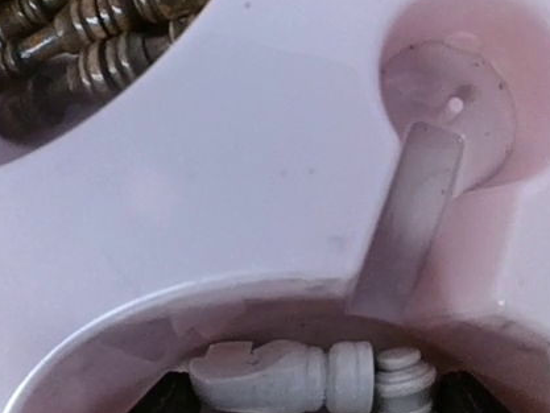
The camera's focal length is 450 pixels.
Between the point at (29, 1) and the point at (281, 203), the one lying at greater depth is the point at (29, 1).
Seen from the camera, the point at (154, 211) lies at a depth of 0.062 metres.
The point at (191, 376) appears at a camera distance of 0.080 metres.
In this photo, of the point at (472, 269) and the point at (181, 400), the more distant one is the point at (181, 400).
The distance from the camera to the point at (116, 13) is 0.100 metres.
